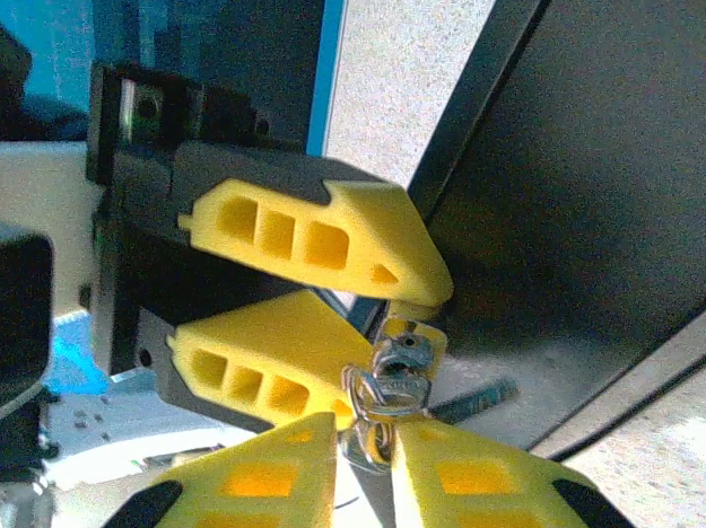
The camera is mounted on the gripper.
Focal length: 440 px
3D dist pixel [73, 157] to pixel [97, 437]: 35.1 cm
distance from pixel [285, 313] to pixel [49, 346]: 6.3 cm
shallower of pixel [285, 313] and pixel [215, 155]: pixel [215, 155]
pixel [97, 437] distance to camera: 38.3 cm
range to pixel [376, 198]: 10.7 cm
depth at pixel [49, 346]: 10.9 cm
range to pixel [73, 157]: 12.1 cm
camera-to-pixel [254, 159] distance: 10.4 cm
